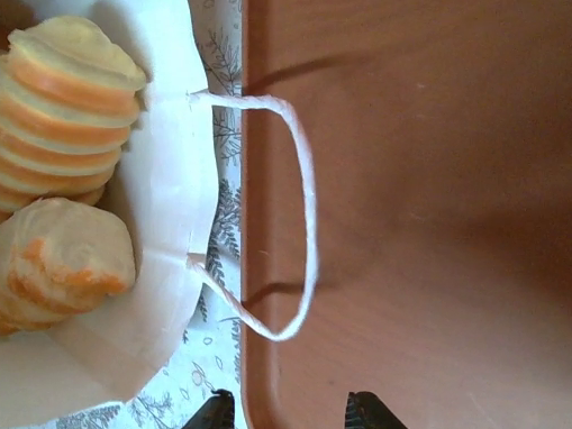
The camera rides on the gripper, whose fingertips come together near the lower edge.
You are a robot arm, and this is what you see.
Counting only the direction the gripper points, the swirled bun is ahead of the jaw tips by 10.3 cm.
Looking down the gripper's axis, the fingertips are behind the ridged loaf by 12.1 cm.
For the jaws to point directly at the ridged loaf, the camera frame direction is up.
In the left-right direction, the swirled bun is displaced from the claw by 11.2 cm left.
